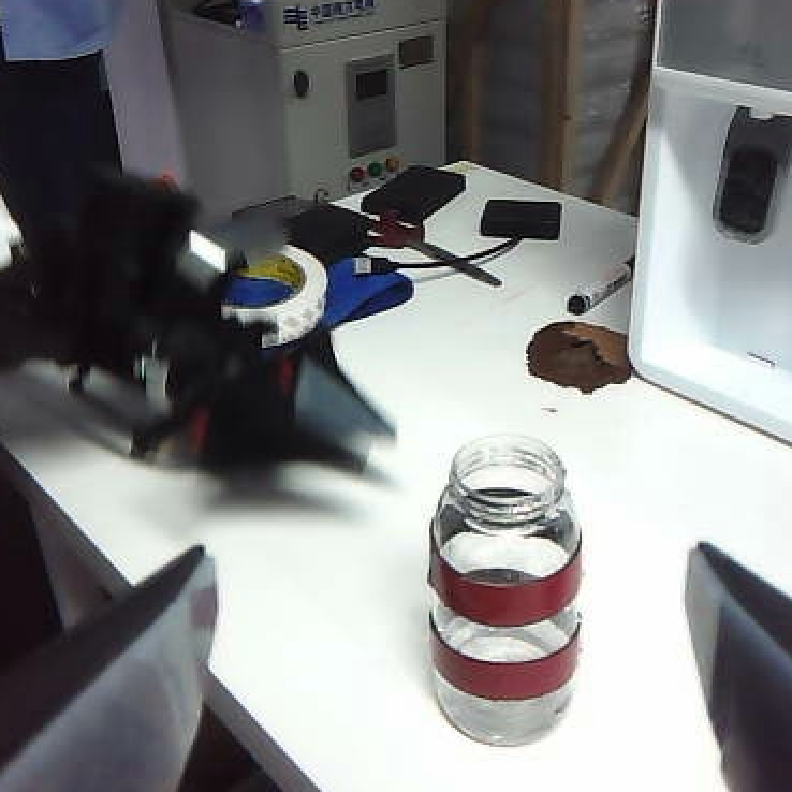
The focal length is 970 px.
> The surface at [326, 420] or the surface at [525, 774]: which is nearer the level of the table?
the surface at [525, 774]
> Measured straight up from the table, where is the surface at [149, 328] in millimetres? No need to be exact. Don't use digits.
one hundred sixteen millimetres
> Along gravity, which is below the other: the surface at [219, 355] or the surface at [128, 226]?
the surface at [219, 355]
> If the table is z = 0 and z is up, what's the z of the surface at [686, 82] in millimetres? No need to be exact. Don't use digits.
two hundred eighteen millimetres
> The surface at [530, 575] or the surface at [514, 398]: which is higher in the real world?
the surface at [530, 575]
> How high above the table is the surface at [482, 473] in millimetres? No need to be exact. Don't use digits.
one hundred sixteen millimetres
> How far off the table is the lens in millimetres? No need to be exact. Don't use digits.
three hundred seventy-six millimetres
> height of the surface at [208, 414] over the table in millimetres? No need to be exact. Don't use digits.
one hundred millimetres
